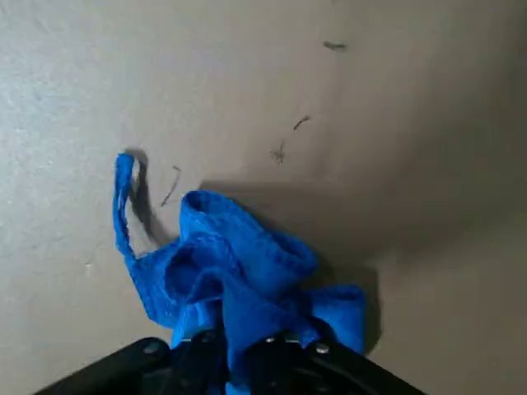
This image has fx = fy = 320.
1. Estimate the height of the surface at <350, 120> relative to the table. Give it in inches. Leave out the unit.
0.0
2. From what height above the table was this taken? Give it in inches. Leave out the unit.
4.7
